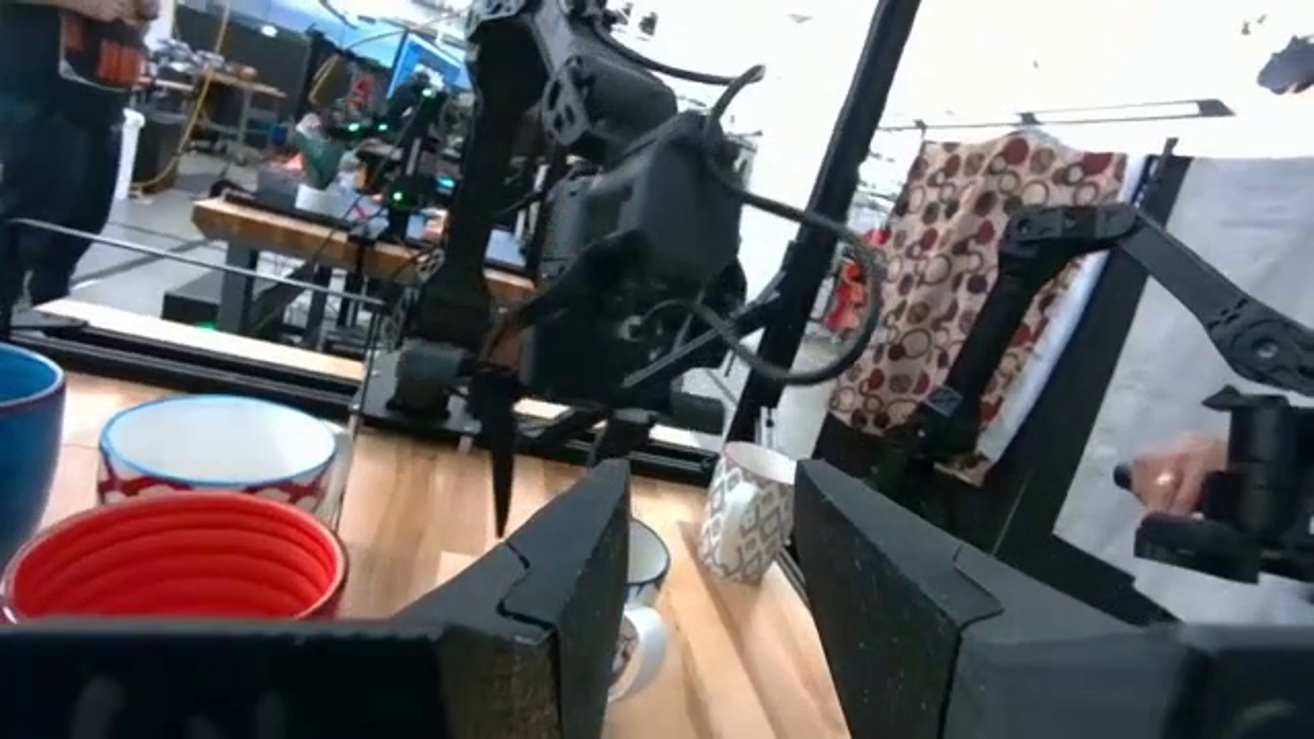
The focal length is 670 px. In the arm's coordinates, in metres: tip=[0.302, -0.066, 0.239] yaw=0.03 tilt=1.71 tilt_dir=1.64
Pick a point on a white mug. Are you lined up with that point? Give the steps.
White mug: at (641, 645)
Spot straight below the gripper: below the image
Gap right in the image: about 0.026 m
Gap up in the image: about 0.200 m
Image right, in the arm's axes = (cos(yaw), sin(yaw)) = (cos(0.03), sin(0.03)) = (1.000, 0.030)
Image up, in the arm's axes = (-sin(yaw), cos(yaw)) = (-0.030, 1.000)
Move = gap right * image right + gap up * image up = 0.026 * (1.000, 0.030) + 0.200 * (-0.030, 1.000) = (0.020, 0.201) m
Goal = tip + move = (0.302, -0.066) + (0.020, 0.201) = (0.322, 0.135) m
Distance to move = sqrt(0.020^2 + 0.201^2) = 0.202 m
Lined up (within 0.02 m)? 0.202 >= 0.02, so no
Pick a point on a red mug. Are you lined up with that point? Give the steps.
Red mug: at (194, 555)
Spot straight below the gripper: below the image
Gap right in the image: about -0.150 m
Gap up in the image: about 0.113 m
Image right, in the arm's axes = (cos(yaw), sin(yaw)) = (cos(0.03), sin(0.03)) = (1.000, 0.030)
Image up, in the arm's axes = (-sin(yaw), cos(yaw)) = (-0.030, 1.000)
Move = gap right * image right + gap up * image up = -0.150 * (1.000, 0.030) + 0.113 * (-0.030, 1.000) = (-0.153, 0.108) m
Goal = tip + move = (0.302, -0.066) + (-0.153, 0.108) = (0.149, 0.042) m
Distance to move = sqrt((-0.153)^2 + 0.108^2) = 0.187 m
Lined up (within 0.02 m)? 0.187 >= 0.02, so no
